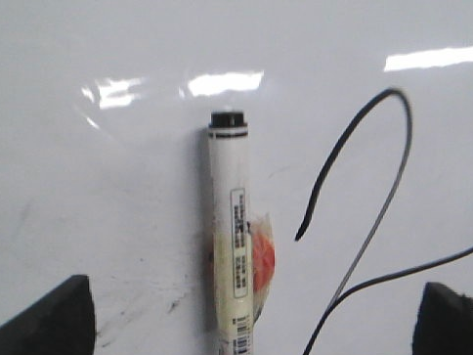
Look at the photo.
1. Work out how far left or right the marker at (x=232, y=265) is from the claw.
left by 9 millimeters
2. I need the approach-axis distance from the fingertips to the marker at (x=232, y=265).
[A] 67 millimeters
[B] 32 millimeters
A
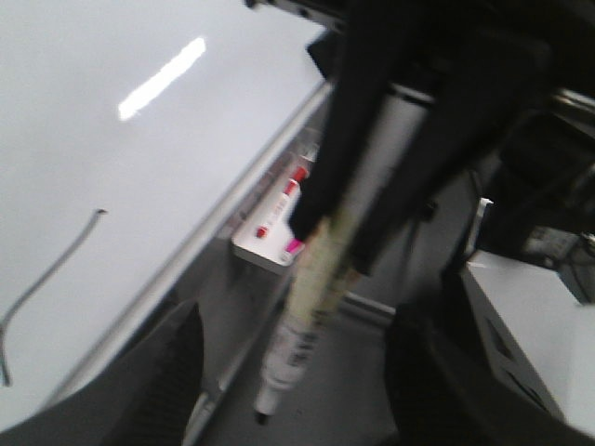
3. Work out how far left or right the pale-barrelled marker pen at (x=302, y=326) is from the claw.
right by 2 millimeters
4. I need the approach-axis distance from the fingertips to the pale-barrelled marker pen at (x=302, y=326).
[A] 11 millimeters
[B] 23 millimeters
B
